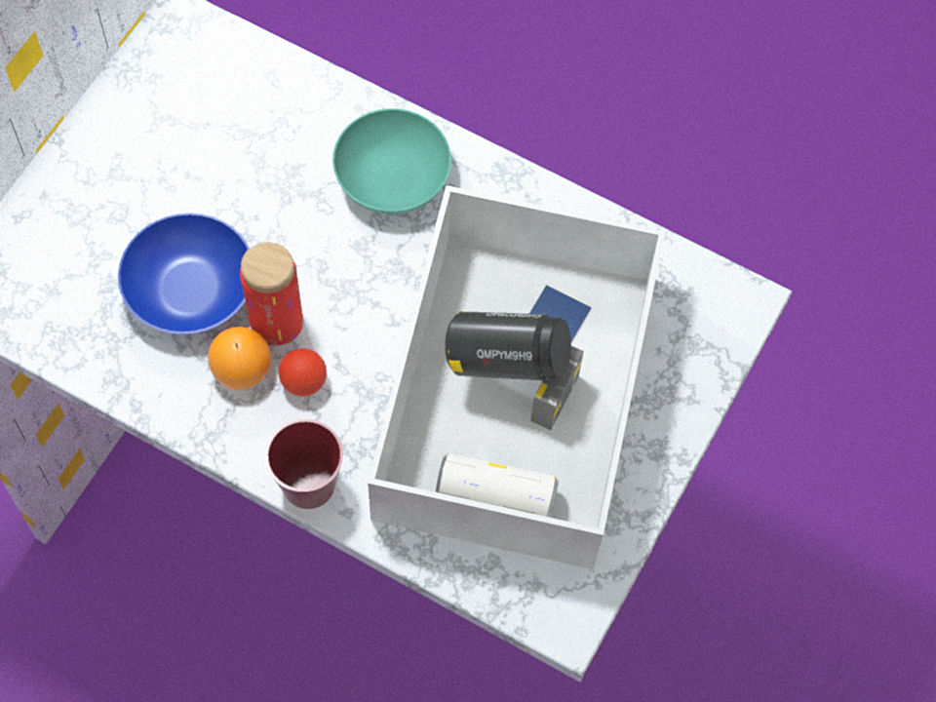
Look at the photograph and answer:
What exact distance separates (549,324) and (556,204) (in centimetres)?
27.5

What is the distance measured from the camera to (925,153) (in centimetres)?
328.3

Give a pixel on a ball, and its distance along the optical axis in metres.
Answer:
(302, 371), 2.082 metres

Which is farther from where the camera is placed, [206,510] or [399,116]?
[206,510]

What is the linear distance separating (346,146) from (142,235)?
27.5cm

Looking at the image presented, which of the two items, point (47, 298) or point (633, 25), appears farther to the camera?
point (633, 25)

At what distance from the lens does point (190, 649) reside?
9.403 feet

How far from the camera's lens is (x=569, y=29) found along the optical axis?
11.081ft

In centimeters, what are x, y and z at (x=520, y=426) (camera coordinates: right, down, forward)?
(6.1, 8.8, 211.5)

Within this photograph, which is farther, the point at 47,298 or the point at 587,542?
the point at 47,298

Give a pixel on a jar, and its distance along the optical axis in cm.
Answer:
(272, 292), 203.1 cm

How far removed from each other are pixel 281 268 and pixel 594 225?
37.0 cm

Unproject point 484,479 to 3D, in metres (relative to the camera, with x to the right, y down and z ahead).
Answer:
(0.018, 0.144, 2.030)

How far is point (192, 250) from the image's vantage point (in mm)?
2197

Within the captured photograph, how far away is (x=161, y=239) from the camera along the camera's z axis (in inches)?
86.08

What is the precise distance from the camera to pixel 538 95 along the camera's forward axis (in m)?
3.316

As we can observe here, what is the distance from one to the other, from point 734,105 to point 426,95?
1.854ft

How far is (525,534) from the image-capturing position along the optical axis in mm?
1994

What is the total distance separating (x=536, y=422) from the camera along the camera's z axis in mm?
2113
